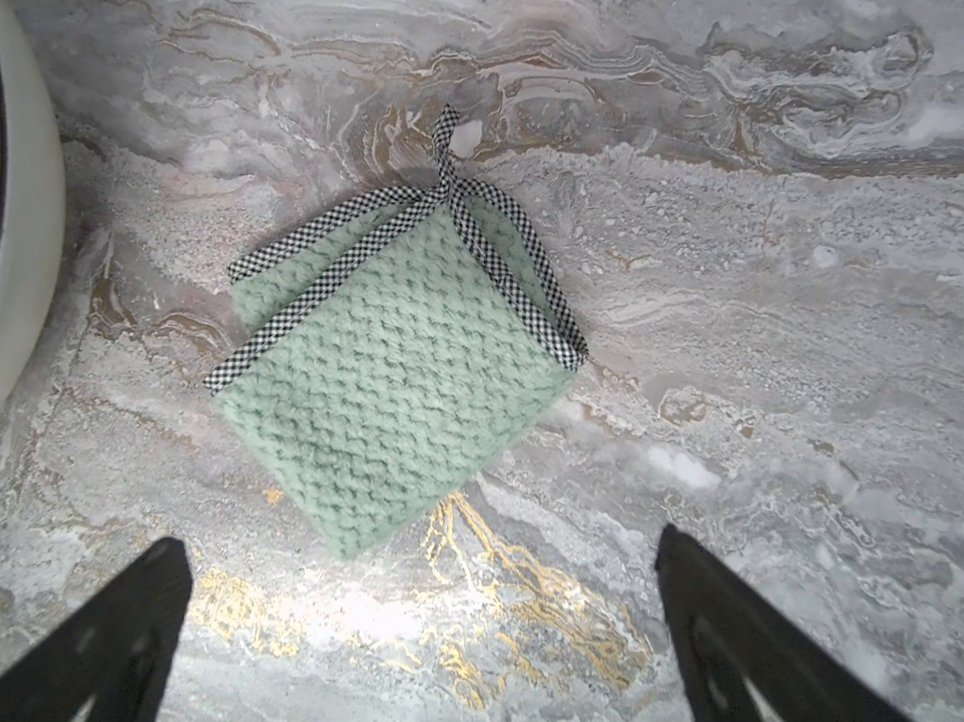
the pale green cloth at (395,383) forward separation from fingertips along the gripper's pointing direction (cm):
11.5
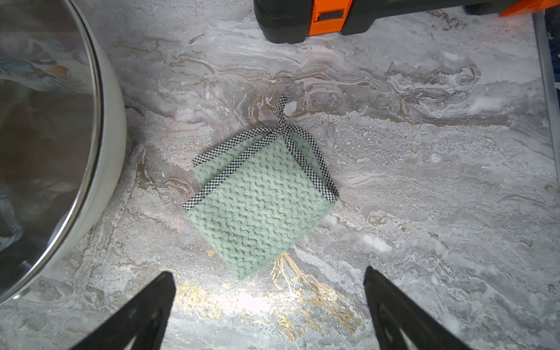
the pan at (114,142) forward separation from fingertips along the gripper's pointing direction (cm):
11.5
